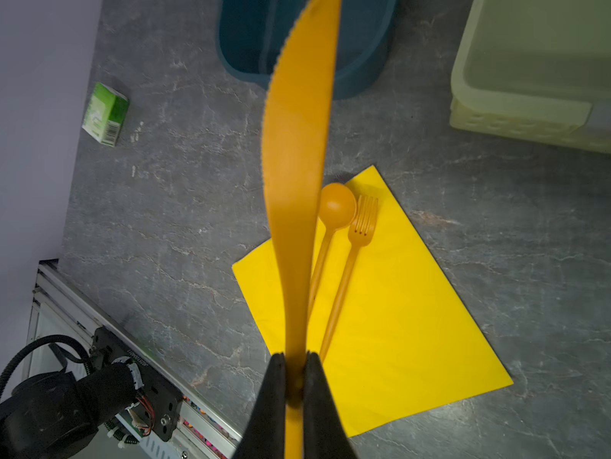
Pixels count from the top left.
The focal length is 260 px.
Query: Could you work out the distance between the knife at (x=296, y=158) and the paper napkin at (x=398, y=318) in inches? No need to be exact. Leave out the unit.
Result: 9
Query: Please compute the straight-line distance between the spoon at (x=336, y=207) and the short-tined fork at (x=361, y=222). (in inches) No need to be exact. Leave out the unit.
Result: 1
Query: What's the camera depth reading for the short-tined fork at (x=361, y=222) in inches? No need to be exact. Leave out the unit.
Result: 10
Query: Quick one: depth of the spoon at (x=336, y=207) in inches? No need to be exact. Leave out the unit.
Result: 10
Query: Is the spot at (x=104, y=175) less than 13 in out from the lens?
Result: No
